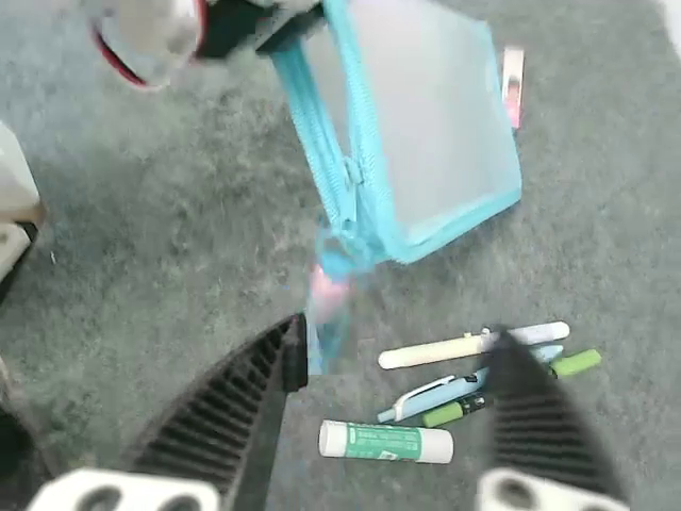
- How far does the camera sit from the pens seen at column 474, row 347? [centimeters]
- 32.9 cm
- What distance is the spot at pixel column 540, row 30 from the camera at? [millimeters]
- 397 mm
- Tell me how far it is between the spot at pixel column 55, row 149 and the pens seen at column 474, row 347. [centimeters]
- 29.0 cm
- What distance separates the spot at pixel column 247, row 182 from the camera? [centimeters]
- 31.1 cm
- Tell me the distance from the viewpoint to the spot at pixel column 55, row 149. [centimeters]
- 28.4 cm
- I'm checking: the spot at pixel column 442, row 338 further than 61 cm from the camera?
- no
